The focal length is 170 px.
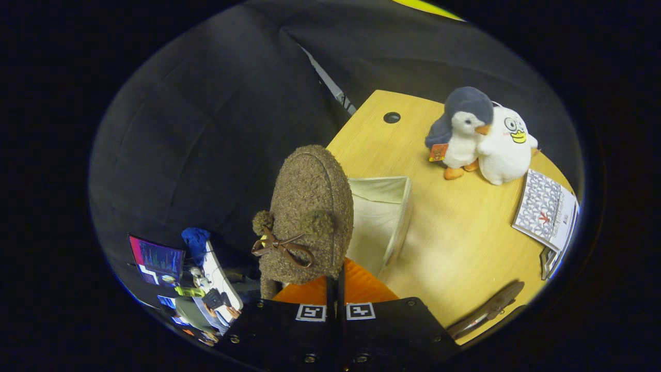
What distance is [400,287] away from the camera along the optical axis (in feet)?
1.009

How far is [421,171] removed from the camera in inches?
14.79

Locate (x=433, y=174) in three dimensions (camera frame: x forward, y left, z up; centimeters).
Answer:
(35.9, -23.8, 5.1)

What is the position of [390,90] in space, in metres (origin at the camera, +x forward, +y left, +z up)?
(0.534, -0.221, 0.471)

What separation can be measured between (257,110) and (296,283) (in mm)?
771

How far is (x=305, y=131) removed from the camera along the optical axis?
840 mm

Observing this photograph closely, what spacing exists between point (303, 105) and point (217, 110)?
0.422 metres

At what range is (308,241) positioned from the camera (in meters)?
0.108

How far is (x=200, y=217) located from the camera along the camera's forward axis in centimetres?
68.9

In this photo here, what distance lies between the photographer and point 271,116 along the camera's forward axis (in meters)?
0.670

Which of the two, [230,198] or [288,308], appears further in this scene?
[230,198]

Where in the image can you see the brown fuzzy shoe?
(310, 216)

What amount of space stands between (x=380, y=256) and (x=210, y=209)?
841 mm

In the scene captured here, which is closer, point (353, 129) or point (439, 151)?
point (439, 151)

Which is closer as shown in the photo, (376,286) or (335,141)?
(376,286)

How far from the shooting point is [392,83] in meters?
0.495

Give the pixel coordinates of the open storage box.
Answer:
[397, 216]

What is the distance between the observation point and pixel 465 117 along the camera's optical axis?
17.9cm

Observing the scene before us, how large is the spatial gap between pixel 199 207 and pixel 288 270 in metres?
0.864
